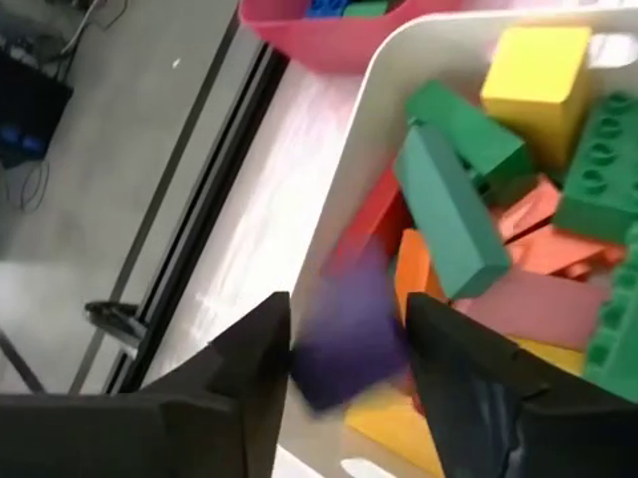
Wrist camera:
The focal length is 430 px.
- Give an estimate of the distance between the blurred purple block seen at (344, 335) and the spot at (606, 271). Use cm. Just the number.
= 14.6
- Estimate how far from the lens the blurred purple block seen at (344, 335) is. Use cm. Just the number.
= 9.3
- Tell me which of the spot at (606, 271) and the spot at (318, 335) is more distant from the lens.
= spot at (606, 271)
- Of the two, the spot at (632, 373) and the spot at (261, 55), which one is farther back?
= spot at (261, 55)
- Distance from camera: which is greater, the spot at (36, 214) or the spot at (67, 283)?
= spot at (36, 214)
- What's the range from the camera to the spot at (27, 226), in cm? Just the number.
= 228.2
